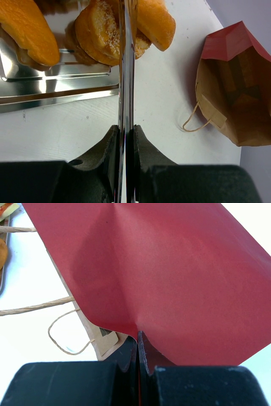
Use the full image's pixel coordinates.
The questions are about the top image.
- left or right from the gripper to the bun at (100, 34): Left
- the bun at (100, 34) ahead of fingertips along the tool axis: 15.1 centimetres
